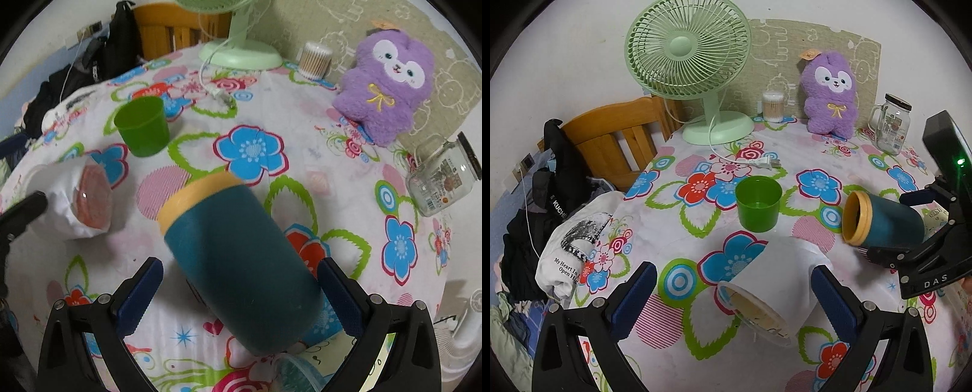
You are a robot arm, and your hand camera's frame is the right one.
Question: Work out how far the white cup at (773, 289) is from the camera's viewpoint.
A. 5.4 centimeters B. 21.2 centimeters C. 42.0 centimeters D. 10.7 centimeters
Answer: D

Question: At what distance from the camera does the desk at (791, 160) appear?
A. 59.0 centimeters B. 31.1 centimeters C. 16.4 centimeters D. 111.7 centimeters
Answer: B

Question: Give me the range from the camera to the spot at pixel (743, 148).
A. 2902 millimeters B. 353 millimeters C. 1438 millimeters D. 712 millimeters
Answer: B

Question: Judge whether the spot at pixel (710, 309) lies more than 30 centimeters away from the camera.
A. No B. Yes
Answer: A

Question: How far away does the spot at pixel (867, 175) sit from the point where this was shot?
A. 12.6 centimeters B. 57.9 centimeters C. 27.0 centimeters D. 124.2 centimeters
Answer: C

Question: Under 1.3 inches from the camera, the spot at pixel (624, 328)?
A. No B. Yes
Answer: A

